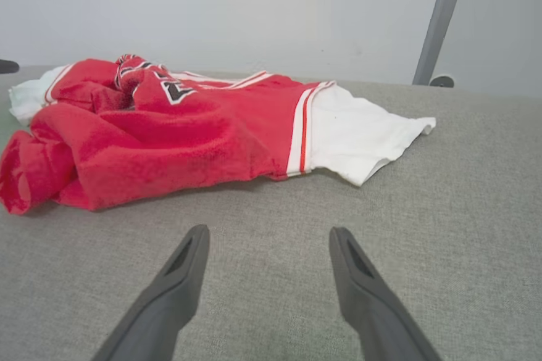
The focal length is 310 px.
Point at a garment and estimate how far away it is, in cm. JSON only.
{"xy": [168, 132], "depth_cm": 22.6}
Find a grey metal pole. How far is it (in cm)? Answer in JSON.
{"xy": [436, 21], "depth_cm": 47.7}
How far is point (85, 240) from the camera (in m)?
0.227
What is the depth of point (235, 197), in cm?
24.4
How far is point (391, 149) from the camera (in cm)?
26.6
